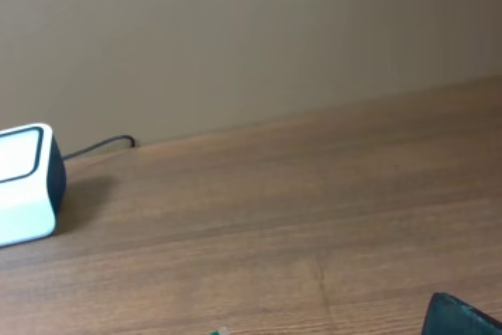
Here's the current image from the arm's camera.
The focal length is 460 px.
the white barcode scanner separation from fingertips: 0.421 m
